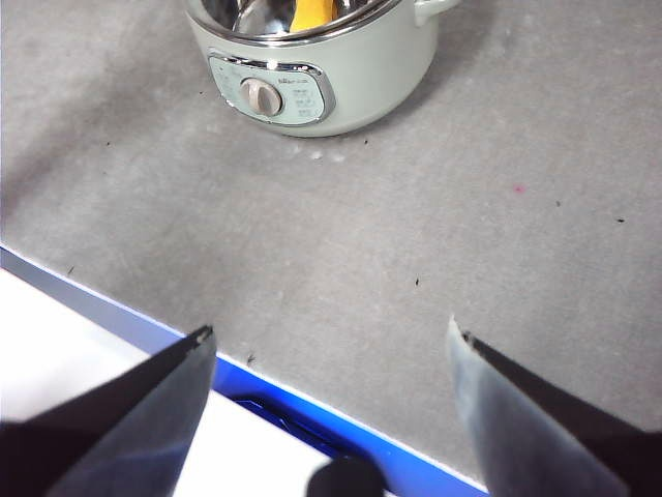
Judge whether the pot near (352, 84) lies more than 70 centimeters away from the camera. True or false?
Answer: false
